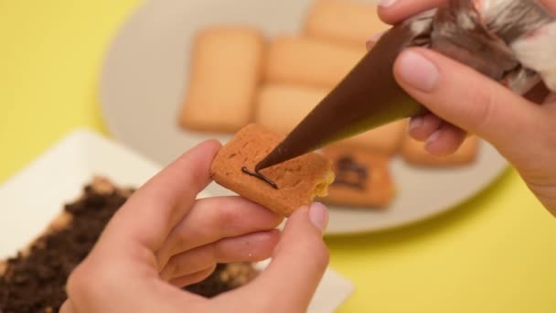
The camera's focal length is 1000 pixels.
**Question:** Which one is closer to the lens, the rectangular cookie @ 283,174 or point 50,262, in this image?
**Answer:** rectangular cookie @ 283,174

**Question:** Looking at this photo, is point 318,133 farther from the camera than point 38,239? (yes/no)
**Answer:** no

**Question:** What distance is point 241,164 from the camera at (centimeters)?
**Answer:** 46.7

